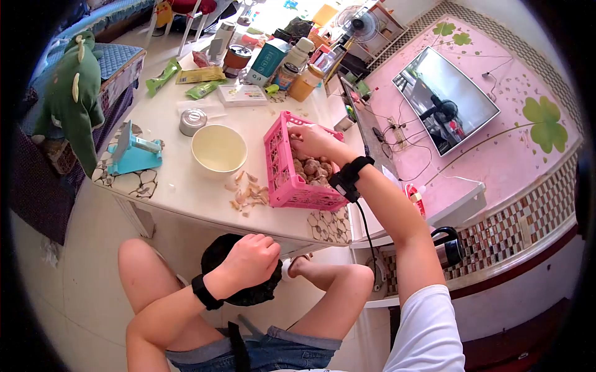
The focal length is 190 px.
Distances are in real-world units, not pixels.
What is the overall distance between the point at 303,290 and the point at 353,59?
287.7 cm

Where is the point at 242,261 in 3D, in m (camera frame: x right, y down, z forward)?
(-0.090, 0.109, 0.273)

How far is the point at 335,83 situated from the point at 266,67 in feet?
5.91

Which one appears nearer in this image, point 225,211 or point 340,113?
point 225,211

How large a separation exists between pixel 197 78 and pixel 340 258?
1.24m

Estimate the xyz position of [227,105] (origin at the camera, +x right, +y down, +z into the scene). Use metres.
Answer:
(-0.209, -0.248, 0.483)

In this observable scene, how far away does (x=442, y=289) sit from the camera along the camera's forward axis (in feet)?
0.57

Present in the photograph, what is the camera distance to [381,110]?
6.348 ft

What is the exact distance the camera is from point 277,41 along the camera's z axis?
1.727ft

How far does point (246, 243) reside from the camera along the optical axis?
0.31 metres

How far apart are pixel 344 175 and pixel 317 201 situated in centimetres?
16.8

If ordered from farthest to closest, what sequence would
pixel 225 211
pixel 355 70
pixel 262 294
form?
pixel 355 70, pixel 262 294, pixel 225 211

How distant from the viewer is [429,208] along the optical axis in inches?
51.39

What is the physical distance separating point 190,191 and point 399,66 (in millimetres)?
2720

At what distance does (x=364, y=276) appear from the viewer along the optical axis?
495mm

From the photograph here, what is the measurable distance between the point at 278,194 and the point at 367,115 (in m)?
1.77

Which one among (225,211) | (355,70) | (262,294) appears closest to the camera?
(225,211)

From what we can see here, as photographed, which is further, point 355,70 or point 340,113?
point 355,70

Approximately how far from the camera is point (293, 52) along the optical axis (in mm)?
655

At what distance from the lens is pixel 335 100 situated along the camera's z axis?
69.14 inches

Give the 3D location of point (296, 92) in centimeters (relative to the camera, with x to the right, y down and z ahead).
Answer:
(-1.5, -40.3, 70.5)

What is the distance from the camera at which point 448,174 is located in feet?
3.80

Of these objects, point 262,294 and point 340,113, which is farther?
point 340,113
